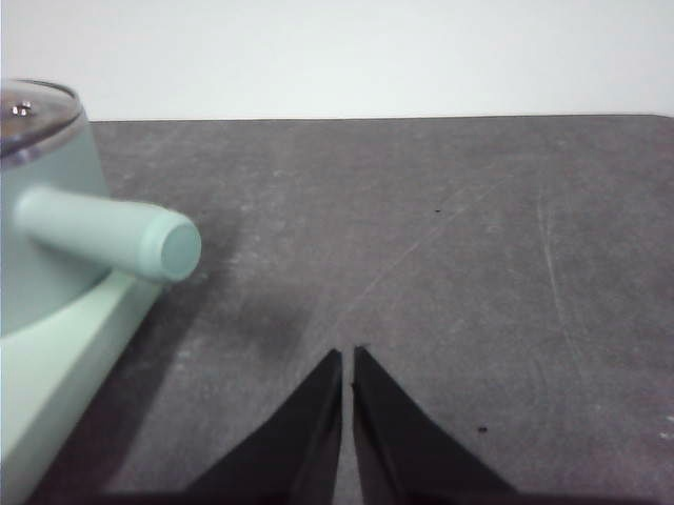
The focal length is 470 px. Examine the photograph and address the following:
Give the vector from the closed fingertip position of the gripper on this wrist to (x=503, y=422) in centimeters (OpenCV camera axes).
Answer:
(8.3, 6.1, 13.0)

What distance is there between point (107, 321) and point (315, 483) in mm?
202

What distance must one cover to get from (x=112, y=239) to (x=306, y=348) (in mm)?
145

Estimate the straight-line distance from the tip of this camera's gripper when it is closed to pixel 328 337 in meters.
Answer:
0.19

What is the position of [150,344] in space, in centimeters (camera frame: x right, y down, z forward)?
(-12.5, 6.0, 30.6)

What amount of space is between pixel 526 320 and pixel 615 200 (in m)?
0.23

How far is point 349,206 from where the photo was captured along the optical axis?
1.521 ft

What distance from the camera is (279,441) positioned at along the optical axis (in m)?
0.08

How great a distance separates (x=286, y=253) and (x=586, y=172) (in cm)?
35.0

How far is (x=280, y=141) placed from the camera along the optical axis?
621 millimetres

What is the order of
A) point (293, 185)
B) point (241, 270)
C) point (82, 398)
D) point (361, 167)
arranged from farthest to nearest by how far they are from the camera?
point (361, 167) > point (293, 185) > point (241, 270) > point (82, 398)

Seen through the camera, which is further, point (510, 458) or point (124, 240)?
point (510, 458)

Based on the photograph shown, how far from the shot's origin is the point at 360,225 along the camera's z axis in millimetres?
431

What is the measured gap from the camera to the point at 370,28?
2.068 ft

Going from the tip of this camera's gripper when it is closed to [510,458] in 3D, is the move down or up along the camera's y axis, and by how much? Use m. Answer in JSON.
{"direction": "down", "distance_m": 0.073}

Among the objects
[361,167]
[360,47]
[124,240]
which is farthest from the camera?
[360,47]

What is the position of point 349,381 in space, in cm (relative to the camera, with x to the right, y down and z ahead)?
(0.2, 7.6, 27.8)

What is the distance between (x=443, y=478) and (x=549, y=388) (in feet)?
0.76

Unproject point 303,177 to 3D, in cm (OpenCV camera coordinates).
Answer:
(-4.6, -8.2, 52.4)

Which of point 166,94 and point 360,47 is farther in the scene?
point 166,94

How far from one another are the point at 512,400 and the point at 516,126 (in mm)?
485

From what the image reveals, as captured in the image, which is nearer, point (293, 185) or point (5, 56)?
point (293, 185)

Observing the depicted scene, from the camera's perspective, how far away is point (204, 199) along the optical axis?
481 mm

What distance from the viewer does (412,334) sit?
1.021ft

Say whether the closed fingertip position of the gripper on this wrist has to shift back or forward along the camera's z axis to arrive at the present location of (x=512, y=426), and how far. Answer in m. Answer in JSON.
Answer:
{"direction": "forward", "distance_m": 0.128}

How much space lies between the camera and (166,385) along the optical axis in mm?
276

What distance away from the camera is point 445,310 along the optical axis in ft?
1.08
